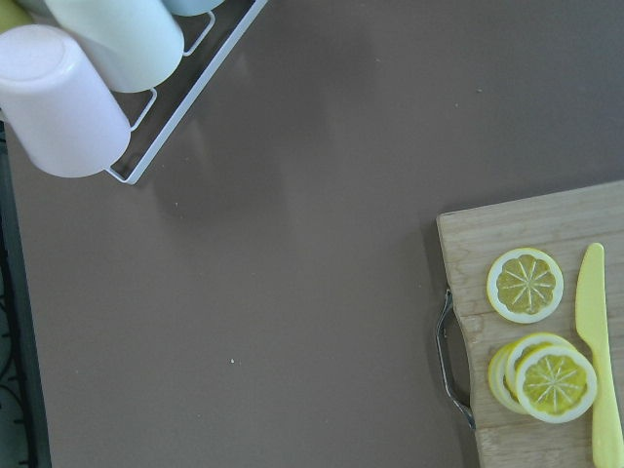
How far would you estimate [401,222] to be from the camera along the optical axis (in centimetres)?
39.0

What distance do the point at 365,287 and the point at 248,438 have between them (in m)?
0.168

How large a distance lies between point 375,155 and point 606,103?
193mm

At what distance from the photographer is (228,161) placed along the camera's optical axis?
414 mm

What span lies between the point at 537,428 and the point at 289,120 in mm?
327

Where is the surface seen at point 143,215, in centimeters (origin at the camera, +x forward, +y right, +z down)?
(42.2, -15.7, -1.9)

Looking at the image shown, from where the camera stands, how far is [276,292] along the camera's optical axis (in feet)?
1.317

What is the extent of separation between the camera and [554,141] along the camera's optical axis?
0.377 m

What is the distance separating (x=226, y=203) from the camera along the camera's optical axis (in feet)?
1.351

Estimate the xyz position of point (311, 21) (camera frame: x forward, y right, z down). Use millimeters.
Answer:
(410, -1, -194)

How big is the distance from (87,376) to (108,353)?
30 millimetres

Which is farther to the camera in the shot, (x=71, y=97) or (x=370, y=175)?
(x=370, y=175)

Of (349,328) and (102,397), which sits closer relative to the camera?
(349,328)

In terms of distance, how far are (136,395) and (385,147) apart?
1.036 ft

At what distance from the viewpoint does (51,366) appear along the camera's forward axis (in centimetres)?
42.5

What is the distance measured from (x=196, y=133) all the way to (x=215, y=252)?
0.112m

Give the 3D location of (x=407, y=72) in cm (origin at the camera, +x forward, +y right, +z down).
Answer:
(39.6, 8.3, -14.3)

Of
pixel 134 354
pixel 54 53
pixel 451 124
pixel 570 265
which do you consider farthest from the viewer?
pixel 134 354

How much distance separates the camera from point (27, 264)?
1.423 feet

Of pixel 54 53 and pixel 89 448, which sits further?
pixel 89 448

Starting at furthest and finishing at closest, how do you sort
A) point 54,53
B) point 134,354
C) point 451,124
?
1. point 134,354
2. point 451,124
3. point 54,53

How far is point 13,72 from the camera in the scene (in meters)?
0.274

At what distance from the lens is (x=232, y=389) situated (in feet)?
1.320
